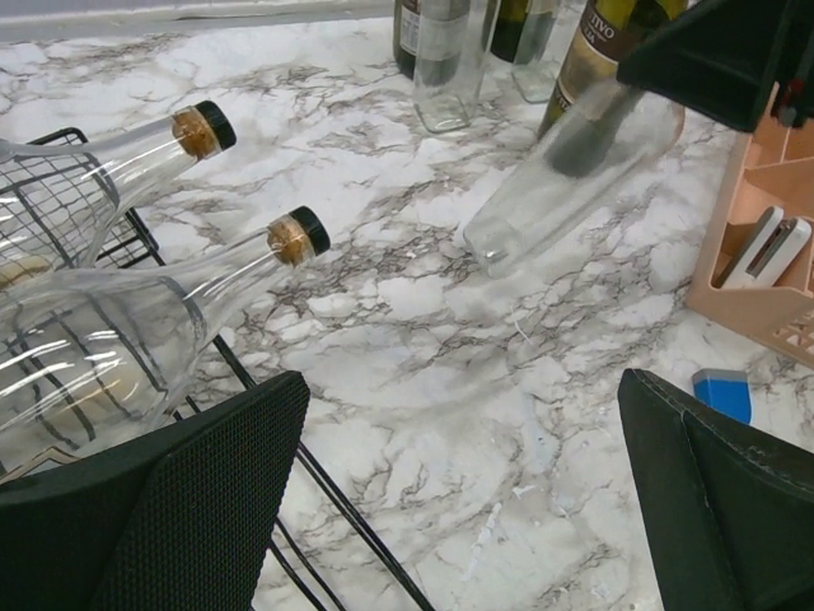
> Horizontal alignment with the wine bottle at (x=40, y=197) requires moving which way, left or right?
Left.
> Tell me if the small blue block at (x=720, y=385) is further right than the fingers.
Yes.
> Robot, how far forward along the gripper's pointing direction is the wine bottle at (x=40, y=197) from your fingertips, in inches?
6.6 inches.
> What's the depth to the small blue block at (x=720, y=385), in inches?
18.8 inches.
